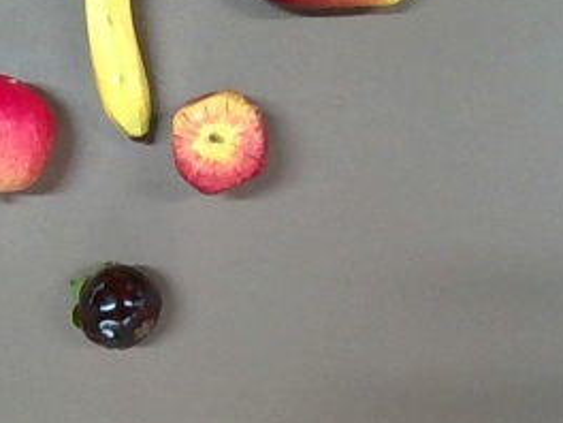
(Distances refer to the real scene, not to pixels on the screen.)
What's the as-the-crow-flies distance from the spot at pixel x=139, y=45 to the spot at pixel x=126, y=105?
Answer: 5.3 centimeters
please estimate depth for the spot at pixel x=335, y=65
Answer: 61.1 centimeters
depth of the spot at pixel x=246, y=242
Answer: 61.9 centimeters
In this picture, how far from the camera is the spot at pixel x=308, y=5?
Answer: 57.5 centimeters
Let me check the distance from the spot at pixel x=246, y=242 to the spot at pixel x=116, y=244.
Answer: 9.7 centimeters
Looking at this photo, what's the depth of the spot at pixel x=139, y=45?
Answer: 61.1 centimeters
